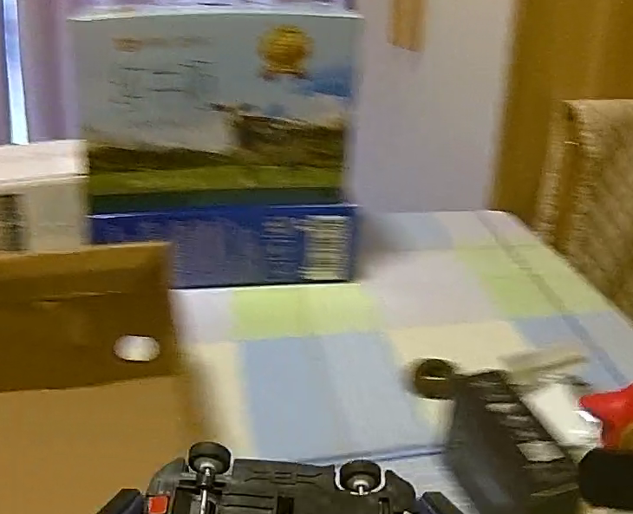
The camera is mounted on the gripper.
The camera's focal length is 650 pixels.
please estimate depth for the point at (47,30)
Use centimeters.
Maybe 143.9 centimeters.
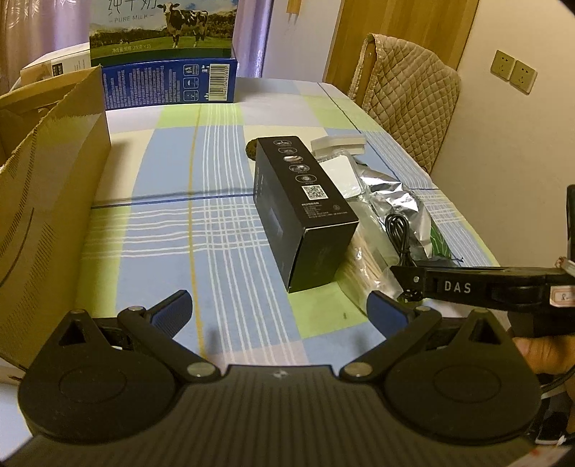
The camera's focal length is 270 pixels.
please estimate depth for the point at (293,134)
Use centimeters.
Maybe 42.1 centimeters.
